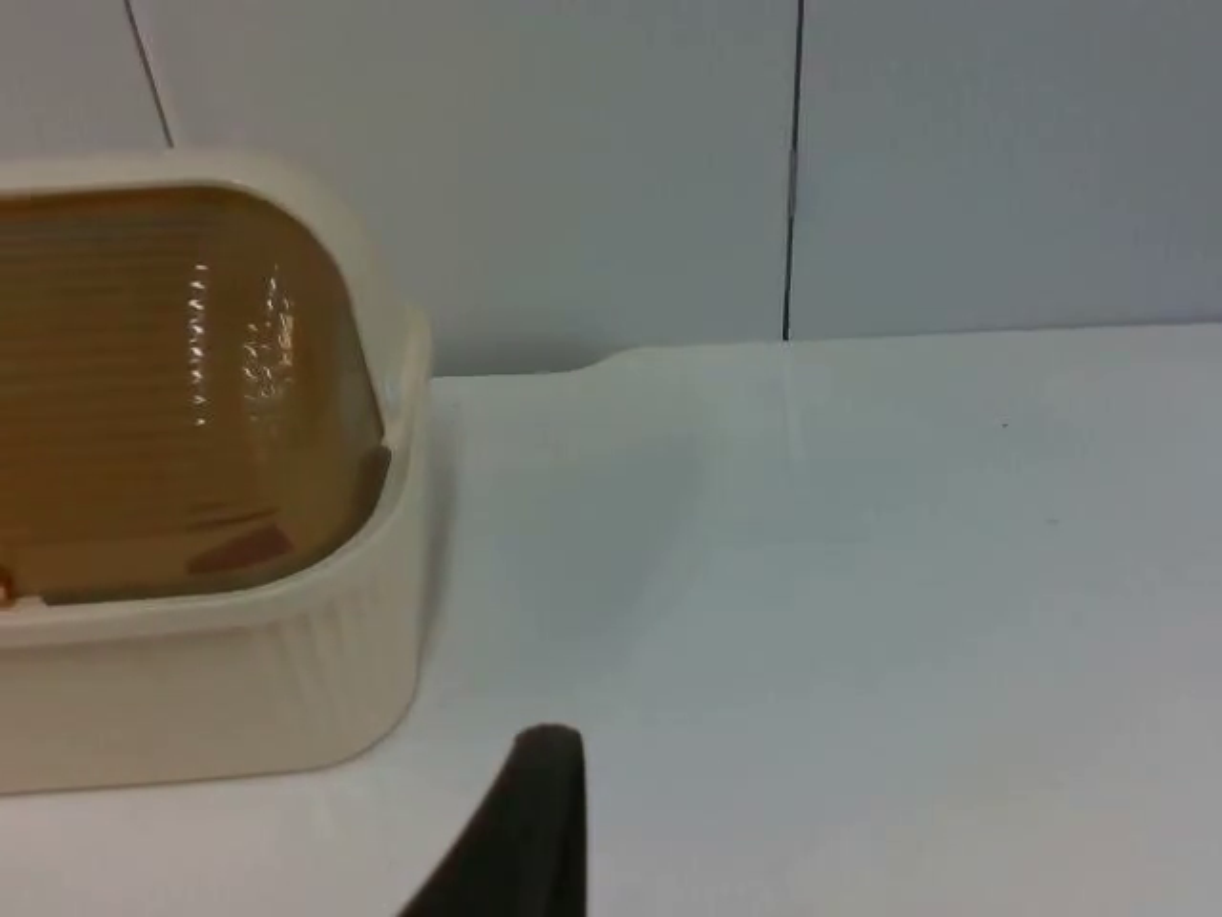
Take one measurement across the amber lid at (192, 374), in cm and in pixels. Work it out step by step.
Real size ≈ 16.4 cm
Edge pixels: (192, 188), (192, 593)
Apparent size = 593 - 188 = 405 px
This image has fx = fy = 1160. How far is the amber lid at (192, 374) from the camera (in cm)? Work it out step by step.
Depth = focal length × real size / apparent size = 1160 × 16.4 / 405 = 47.0 cm
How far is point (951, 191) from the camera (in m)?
0.760
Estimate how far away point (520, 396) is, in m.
0.800
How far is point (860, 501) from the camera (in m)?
0.691
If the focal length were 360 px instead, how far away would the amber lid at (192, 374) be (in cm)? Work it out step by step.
Depth = focal length × real size / apparent size = 360 × 16.4 / 405 = 14.6 cm
